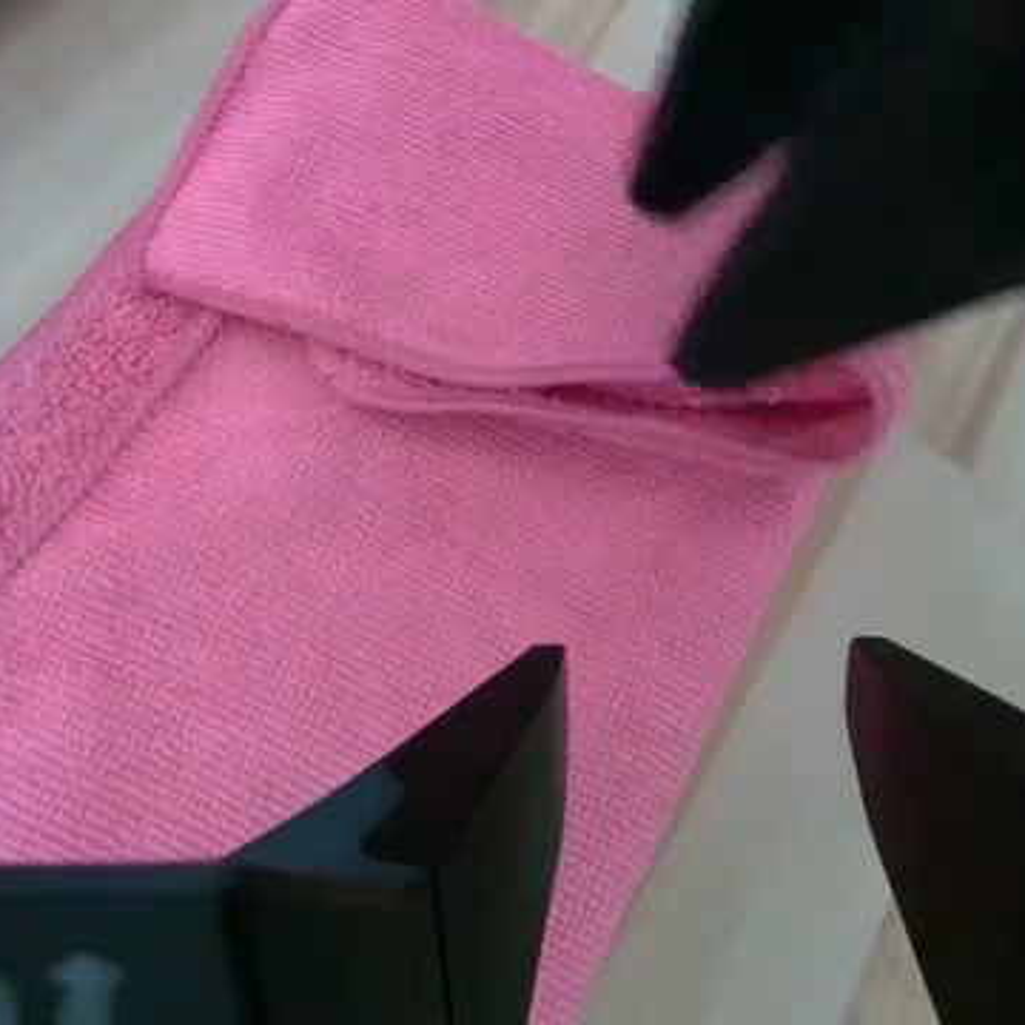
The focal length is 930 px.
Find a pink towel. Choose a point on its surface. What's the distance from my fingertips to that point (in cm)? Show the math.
Where the fingertips would meet: at (703, 685), depth ≈ 11.0 cm
Pink towel: at (334, 468), depth ≈ 18.7 cm
Forward = object depth - fingertip depth = 18.7 - 11.0 = 7.7 cm
Right of the fingertips ≈ -6.8 cm
Down from the fingertips ≈ -3.0 cm
Distance = sqrt(forward^2 + right^2 + down^2) = sqrt(7.7^2 + (-6.8)^2 + (-3.0)^2) = 10.7 cm
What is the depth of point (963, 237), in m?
0.097
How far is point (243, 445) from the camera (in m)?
0.186
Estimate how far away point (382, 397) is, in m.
0.188
